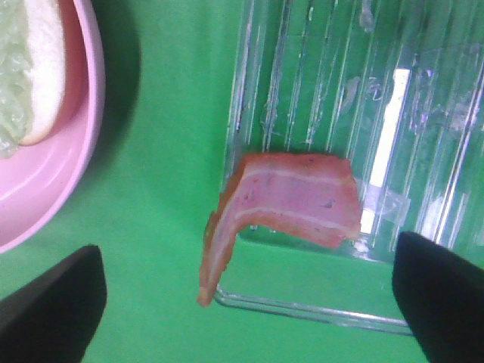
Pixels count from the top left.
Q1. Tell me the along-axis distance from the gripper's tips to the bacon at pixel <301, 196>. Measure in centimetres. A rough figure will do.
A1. 8 cm

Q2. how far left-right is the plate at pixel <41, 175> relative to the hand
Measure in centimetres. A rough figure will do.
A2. 11 cm to the left

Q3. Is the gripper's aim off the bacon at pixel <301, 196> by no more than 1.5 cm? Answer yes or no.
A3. no

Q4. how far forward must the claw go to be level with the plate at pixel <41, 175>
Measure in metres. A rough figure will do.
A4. 0.09 m

